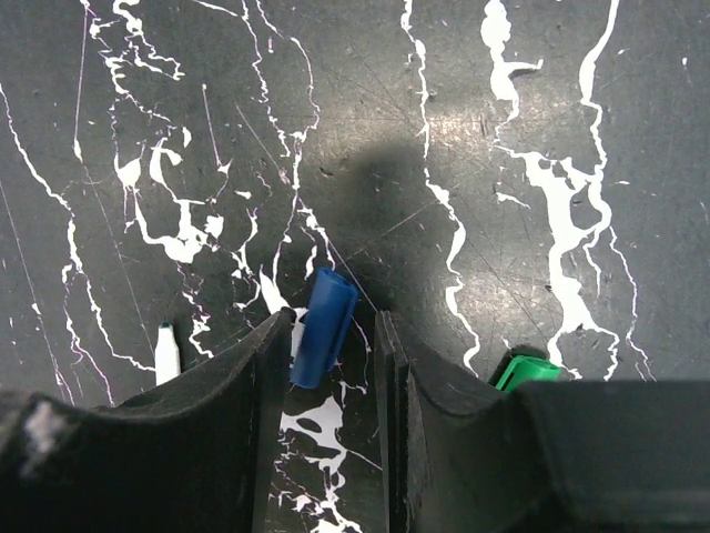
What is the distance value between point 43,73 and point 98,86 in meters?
0.019

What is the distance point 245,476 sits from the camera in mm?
83

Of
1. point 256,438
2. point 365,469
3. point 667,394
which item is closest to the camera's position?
point 667,394

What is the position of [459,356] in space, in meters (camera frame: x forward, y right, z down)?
(0.155, 0.037, 0.031)

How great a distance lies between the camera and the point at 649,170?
13.6 cm

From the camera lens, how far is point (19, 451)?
0.031 meters

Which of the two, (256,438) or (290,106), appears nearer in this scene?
(256,438)

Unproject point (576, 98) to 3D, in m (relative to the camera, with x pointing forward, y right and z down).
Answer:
(0.133, 0.068, -0.053)

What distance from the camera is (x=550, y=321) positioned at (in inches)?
5.89

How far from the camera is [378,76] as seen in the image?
136 mm

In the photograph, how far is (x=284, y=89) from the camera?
139 millimetres

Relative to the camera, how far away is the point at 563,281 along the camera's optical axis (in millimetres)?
146

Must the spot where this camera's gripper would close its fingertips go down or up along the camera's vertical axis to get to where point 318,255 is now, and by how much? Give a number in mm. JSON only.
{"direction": "up", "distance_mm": 22}

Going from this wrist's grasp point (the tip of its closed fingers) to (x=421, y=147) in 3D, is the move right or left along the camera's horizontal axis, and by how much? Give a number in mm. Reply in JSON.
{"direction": "right", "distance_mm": 29}

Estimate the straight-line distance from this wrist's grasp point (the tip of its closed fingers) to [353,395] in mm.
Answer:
33

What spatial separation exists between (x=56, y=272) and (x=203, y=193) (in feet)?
0.215

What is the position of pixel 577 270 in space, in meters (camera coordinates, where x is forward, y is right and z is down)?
(0.145, 0.074, 0.000)

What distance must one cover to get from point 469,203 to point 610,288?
0.056 metres

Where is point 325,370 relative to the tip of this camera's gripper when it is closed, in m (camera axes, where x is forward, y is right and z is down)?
(0.002, -0.002, 0.018)

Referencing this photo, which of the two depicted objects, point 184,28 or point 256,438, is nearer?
point 256,438

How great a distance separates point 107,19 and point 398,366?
14.2 centimetres

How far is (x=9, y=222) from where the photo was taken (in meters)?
0.156

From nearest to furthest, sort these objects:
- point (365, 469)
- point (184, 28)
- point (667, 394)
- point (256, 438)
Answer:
point (667, 394), point (256, 438), point (184, 28), point (365, 469)

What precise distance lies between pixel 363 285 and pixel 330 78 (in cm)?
6.8

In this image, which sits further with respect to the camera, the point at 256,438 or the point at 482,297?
the point at 482,297

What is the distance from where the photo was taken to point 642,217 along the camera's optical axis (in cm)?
14.0

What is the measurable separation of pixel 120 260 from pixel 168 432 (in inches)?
5.06
